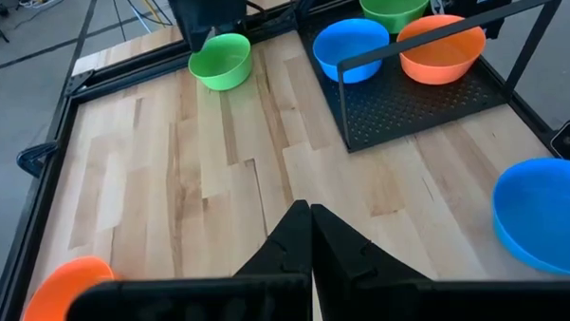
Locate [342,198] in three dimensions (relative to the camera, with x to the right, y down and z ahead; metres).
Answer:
(0.076, 0.050, 0.402)

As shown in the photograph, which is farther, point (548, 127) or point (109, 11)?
point (109, 11)

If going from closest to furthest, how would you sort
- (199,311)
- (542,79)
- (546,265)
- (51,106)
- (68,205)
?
(199,311) < (546,265) < (68,205) < (542,79) < (51,106)

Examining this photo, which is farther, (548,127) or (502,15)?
(548,127)

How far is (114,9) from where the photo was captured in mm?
3009

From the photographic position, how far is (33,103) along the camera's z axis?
241.2cm

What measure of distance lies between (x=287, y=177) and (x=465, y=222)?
22.7 centimetres

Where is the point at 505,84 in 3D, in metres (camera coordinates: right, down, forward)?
(0.300, -0.104, 0.415)

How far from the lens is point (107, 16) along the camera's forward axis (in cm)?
296.1

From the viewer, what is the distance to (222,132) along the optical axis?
20.36 inches

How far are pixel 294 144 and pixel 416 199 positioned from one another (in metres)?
0.188

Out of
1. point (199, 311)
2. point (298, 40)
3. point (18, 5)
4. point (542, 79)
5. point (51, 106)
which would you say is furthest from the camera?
point (18, 5)

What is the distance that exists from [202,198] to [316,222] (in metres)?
0.392

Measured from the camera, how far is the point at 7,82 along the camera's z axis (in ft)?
8.830

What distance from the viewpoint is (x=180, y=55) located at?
0.647m

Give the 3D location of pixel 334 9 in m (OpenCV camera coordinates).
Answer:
(0.098, -0.299, 0.611)

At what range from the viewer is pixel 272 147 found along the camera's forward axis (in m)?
0.475

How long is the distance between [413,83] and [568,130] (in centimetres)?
20.0

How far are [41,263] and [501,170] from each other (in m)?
0.655

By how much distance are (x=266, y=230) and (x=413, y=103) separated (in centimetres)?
28.3

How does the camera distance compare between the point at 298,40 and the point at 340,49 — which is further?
the point at 298,40

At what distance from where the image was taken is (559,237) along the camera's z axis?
0.318 m

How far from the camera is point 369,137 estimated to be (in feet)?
1.433
